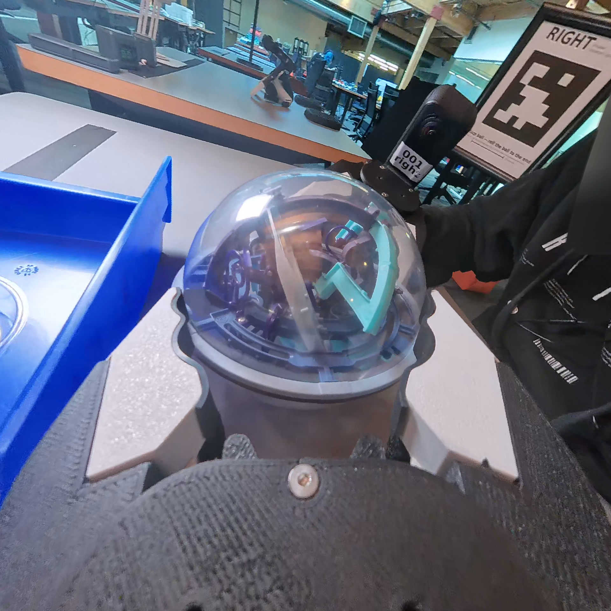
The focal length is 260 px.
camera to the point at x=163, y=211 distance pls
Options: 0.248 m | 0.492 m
0.248 m
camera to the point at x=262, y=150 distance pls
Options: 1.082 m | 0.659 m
0.659 m
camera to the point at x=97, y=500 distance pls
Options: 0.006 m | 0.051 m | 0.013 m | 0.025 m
0.051 m
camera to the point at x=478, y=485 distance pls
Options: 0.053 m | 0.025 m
0.053 m
